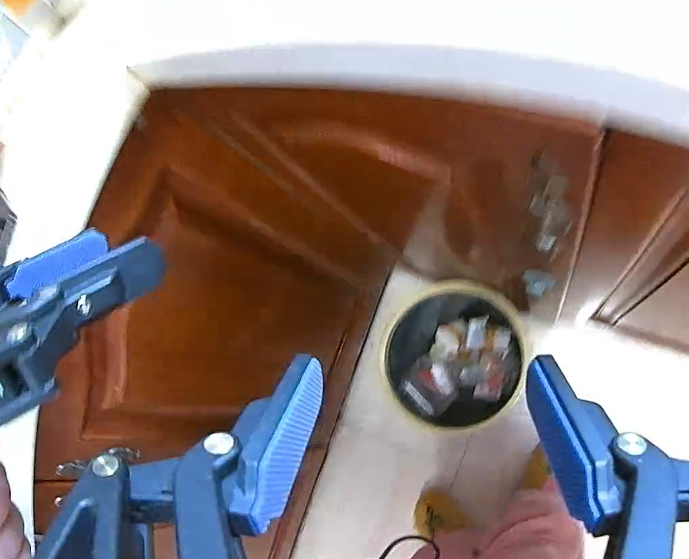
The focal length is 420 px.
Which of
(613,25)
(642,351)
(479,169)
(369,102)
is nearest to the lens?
(613,25)

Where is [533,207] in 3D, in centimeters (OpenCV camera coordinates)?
(12.8, -4.9, 25.8)

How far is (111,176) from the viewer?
30.6 centimetres

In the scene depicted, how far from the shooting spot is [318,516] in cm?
85.0

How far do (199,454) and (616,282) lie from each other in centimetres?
42.2

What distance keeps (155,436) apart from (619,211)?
0.507 m

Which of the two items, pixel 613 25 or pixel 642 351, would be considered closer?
pixel 613 25

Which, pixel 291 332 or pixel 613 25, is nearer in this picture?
pixel 613 25

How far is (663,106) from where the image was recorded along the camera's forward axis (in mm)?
105

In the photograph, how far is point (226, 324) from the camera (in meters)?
0.510

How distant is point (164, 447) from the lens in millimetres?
446

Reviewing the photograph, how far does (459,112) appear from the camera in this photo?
0.180m

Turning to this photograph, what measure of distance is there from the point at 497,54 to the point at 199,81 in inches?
8.43

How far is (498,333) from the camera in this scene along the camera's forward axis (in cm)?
68.6

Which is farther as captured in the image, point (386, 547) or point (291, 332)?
point (386, 547)

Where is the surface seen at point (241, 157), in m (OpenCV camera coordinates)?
(-0.117, -0.131, 0.432)

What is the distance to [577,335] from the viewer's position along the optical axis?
0.694m

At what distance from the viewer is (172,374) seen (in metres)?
0.443

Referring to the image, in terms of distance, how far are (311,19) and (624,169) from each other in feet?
0.556

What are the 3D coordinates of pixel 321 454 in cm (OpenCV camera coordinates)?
(-6.2, 37.9, 84.6)

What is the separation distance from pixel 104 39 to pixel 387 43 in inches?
13.67

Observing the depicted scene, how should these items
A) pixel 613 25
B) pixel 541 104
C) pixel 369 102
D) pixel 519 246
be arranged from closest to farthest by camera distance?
pixel 613 25 → pixel 541 104 → pixel 369 102 → pixel 519 246

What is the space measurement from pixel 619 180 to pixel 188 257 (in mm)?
400
